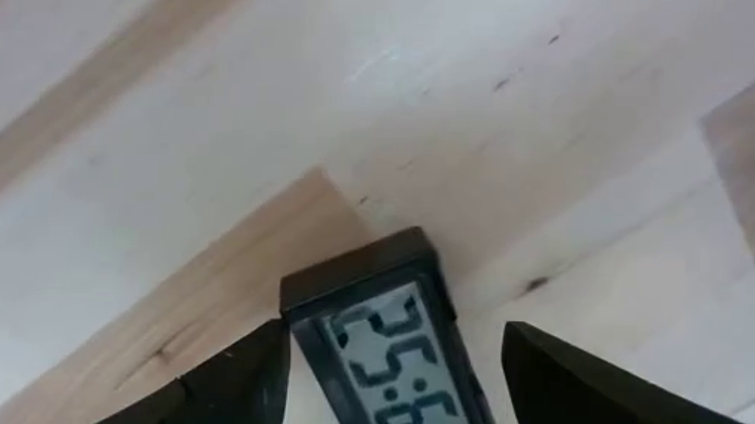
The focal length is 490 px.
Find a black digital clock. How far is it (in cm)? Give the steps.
Location: (370, 316)
Opposite edges: (327, 394), (460, 342)
Span in pixels = sqrt((460 - 327)**2 + (394 - 342)**2) = 143 px
True span ~ 3.1 cm
Distance from the camera = focal length * true span / span in pixels = 490 * 3.1 / 143 = 10.6 cm
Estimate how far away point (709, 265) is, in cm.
12.3
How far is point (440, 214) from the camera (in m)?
0.111
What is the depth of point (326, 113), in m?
0.100
